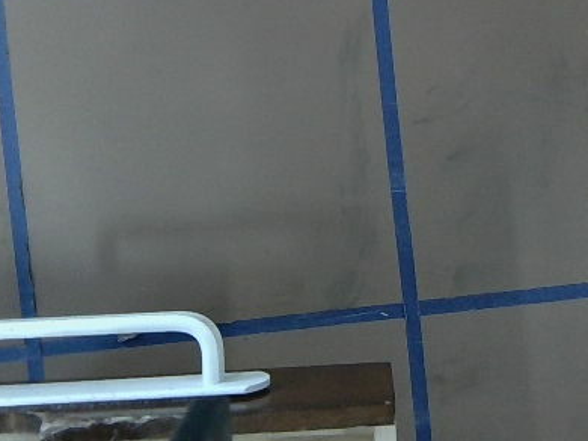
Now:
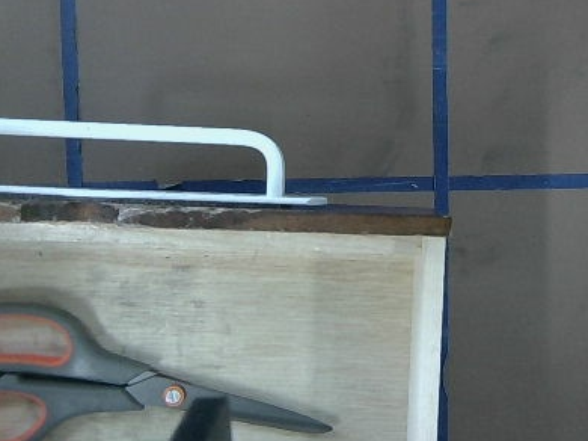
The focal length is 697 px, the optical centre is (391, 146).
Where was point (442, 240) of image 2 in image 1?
[390, 428]
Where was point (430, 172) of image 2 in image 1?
[399, 299]
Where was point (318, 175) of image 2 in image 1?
[283, 313]
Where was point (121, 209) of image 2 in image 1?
[43, 422]
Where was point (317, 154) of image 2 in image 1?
[279, 291]
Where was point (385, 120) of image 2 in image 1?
[346, 249]
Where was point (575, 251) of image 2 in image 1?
[559, 368]
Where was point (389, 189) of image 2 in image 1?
[358, 320]
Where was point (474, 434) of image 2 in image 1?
out of view
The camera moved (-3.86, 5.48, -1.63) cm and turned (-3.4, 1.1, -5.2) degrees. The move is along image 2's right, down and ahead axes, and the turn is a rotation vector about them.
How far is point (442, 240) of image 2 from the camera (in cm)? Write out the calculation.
Same point in image 1: (390, 428)
Lens distortion: small
Corrected for the turn = (390, 428) rotated by (3.4, -1.1, 5.2) degrees = (354, 379)
Parallax in y = 379 - 240 = 139 px
Pixels from centre = 379 - 146 = 233 px
Depth = (focal length · move down - pixels from centre · move ahead) / parallax = (697 · 5.48 - 233 · (-1.63)) / 139 = (3819.56 - (-379.79)) / 139 = 4199.35 / 139 = 30.2 cm
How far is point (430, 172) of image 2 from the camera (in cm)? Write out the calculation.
Same point in image 1: (399, 299)
Lens distortion: small
Corrected for the turn = (399, 299) rotated by (3.4, -1.1, 5.2) degrees = (374, 256)
Parallax in y = 256 - 172 = 84 px
Pixels from centre = 256 - 146 = 110 px
Depth = (focal length · move down - pixels from centre · move ahead) / parallax = (697 · 5.48 - 110 · (-1.63)) / 84 = (3819.56 - (-179.3)) / 84 = 3998.86 / 84 = 47.6 cm
